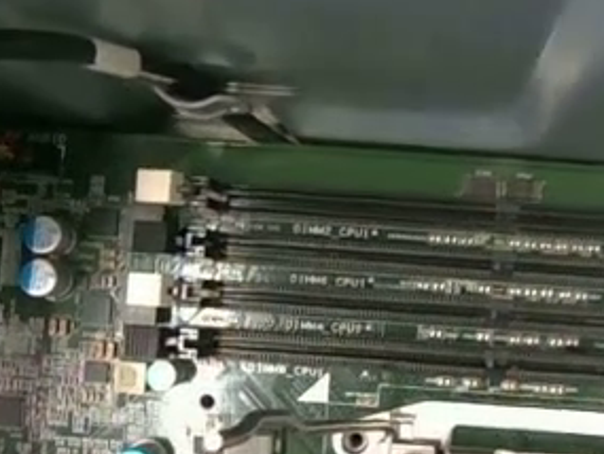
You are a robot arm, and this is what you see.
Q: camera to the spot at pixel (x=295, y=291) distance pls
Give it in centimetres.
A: 18.2 centimetres
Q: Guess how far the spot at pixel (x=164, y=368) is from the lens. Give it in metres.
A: 0.178 metres
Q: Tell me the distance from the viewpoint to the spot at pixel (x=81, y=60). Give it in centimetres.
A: 14.2 centimetres
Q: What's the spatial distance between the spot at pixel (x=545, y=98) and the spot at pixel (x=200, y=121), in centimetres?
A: 7.3 centimetres
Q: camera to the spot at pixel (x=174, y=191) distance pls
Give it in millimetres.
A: 172 millimetres
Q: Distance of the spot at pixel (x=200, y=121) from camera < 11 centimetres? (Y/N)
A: N
